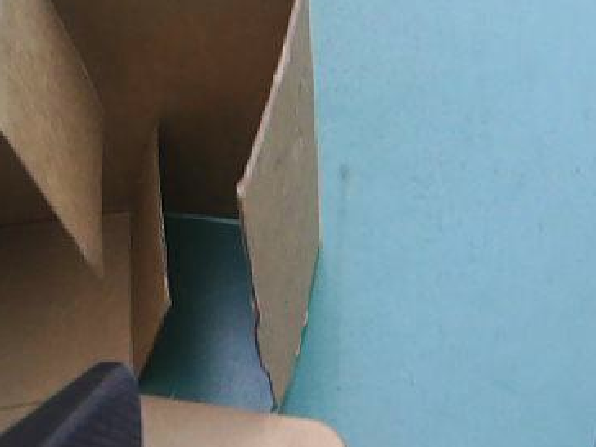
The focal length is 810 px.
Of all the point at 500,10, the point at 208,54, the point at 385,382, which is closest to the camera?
the point at 208,54

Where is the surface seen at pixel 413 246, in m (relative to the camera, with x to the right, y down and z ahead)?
(0.062, 0.012, 0.430)

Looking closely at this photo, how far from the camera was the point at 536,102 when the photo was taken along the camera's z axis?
475 millimetres

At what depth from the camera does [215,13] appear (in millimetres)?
307

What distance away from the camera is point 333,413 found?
1.269 ft

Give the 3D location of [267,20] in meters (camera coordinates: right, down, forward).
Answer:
(-0.011, -0.077, 0.307)

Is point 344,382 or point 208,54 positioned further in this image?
point 344,382

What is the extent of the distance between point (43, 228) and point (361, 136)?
0.588ft

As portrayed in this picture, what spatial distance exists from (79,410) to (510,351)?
327mm

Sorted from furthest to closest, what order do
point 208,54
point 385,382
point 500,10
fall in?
point 500,10 > point 385,382 > point 208,54

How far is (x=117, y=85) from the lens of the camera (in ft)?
1.145

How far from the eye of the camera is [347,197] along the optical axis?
0.446 meters

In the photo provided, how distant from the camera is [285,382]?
1.247 feet

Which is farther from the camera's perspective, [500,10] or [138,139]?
[500,10]

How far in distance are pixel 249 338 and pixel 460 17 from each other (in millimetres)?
250

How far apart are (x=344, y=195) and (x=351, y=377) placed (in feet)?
0.341

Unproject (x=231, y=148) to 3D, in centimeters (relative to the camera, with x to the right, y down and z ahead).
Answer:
(-3.1, -3.5, 38.1)

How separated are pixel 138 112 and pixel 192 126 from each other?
24mm

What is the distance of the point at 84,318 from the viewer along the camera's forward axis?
412 mm

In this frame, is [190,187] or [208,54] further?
[190,187]

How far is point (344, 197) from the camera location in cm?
44.6

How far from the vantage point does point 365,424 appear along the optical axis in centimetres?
38.4

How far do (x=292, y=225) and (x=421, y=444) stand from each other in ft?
0.424
